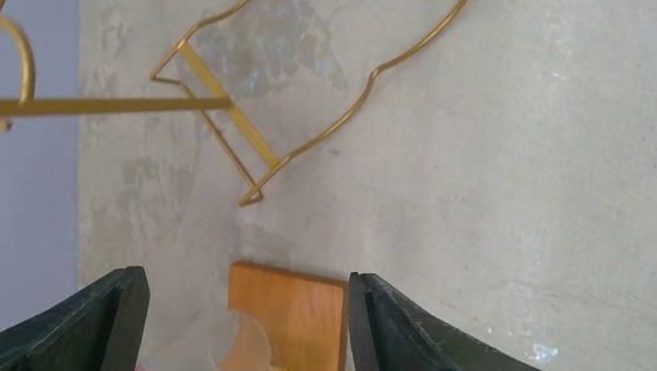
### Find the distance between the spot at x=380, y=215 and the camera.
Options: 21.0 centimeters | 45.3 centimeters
45.3 centimeters

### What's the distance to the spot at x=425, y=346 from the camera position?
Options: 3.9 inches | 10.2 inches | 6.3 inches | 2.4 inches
3.9 inches

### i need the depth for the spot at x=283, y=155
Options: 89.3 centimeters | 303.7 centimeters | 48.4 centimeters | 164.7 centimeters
48.4 centimeters

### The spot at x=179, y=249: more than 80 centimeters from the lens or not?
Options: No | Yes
No

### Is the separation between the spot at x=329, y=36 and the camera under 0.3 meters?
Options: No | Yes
No

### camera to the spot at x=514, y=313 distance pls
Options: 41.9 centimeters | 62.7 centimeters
41.9 centimeters

